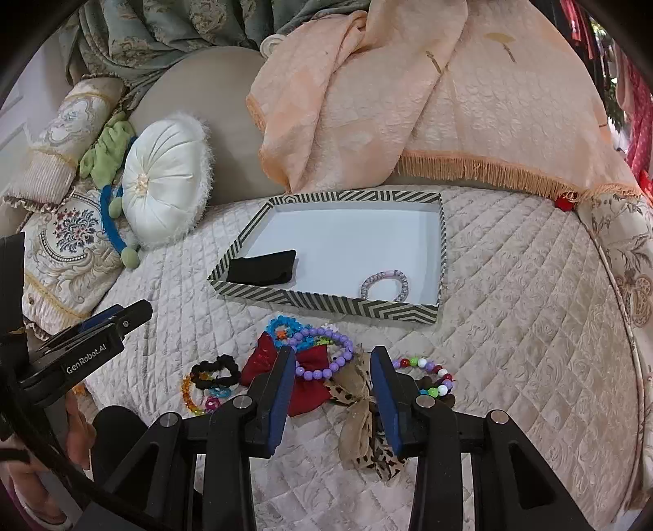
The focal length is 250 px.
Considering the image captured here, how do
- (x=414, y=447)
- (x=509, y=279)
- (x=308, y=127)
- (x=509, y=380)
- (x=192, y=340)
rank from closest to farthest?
(x=414, y=447) → (x=509, y=380) → (x=509, y=279) → (x=192, y=340) → (x=308, y=127)

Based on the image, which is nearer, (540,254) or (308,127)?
(540,254)

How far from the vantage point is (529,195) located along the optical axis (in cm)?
37.5

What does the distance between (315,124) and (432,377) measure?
476 mm

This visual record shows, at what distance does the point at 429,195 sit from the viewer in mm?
367

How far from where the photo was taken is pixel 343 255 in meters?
0.366

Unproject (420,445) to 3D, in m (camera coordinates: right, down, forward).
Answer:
(0.028, 0.047, 0.062)

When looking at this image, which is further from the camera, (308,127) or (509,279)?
(308,127)

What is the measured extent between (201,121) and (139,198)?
274 millimetres

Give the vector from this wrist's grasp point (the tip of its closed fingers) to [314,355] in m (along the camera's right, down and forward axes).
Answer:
(-0.016, 0.030, 0.121)

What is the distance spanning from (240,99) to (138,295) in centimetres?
52.9

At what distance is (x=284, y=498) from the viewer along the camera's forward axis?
174 millimetres

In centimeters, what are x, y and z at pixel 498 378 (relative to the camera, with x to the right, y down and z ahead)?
(17.0, 8.8, 19.8)

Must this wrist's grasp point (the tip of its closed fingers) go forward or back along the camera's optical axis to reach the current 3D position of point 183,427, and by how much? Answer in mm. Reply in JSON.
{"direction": "back", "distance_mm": 65}

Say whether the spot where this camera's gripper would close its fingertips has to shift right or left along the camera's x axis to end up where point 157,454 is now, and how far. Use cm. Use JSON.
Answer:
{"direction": "left", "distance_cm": 5.4}

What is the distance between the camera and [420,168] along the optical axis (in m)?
0.419

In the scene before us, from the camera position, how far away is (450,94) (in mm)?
302

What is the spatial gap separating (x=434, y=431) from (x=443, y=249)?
0.271 meters

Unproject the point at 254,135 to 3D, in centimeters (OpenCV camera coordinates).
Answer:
(-18.4, -38.0, 51.9)

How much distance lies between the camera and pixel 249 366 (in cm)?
26.4

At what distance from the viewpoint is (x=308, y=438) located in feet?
0.690

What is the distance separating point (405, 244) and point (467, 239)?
9.9 centimetres

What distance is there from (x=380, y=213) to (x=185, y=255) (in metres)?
0.435

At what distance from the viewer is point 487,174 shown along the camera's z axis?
1.247ft

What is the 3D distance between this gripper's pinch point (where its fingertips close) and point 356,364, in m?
0.115

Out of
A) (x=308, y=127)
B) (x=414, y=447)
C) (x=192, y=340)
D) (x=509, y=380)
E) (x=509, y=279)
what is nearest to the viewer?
(x=414, y=447)
